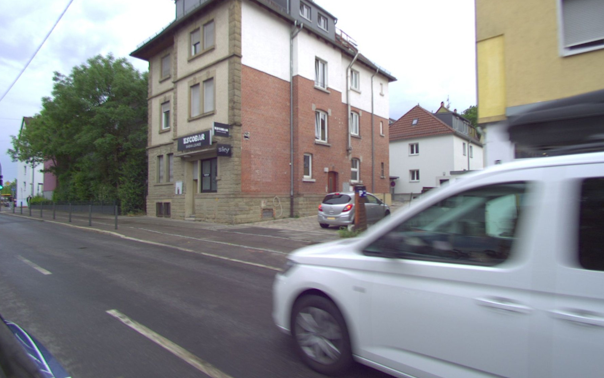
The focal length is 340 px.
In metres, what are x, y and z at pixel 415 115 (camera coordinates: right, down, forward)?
(12.68, -7.97, 37.35)

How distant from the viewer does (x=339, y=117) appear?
69.8 feet

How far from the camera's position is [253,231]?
42.5 feet

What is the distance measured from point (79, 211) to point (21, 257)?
1017 inches

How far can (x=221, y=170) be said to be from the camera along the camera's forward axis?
53.2 ft

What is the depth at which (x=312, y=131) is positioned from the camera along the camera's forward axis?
1922 cm

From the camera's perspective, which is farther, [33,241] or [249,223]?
[249,223]

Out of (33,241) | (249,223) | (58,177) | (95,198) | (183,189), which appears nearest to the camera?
(33,241)

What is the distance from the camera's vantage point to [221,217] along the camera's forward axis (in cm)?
1604

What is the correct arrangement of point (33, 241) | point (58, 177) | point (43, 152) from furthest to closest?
1. point (58, 177)
2. point (43, 152)
3. point (33, 241)

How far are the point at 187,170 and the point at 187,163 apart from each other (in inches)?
15.4

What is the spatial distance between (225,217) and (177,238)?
4775mm

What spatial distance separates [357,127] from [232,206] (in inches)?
483

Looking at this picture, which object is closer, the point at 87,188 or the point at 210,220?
the point at 210,220

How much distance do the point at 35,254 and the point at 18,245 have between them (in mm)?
2407

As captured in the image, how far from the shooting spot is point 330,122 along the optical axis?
20549 mm

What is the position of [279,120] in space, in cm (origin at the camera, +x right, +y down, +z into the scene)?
(-121, -356, 1793)

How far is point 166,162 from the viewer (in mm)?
21037

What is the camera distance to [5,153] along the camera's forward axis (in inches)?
1364

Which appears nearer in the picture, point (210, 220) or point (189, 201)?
point (210, 220)

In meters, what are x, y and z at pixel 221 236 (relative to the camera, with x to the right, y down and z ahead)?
(-2.81, 1.60, 11.83)

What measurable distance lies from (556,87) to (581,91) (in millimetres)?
461

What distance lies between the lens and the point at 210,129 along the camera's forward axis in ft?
55.2
